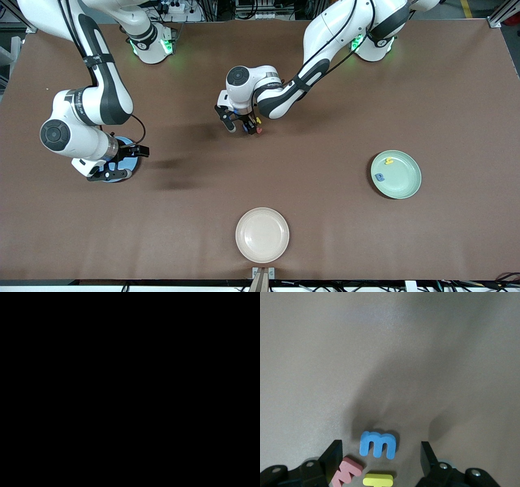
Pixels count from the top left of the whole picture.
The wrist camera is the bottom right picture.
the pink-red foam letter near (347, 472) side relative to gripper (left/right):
Left.
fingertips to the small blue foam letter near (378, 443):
1.2cm.
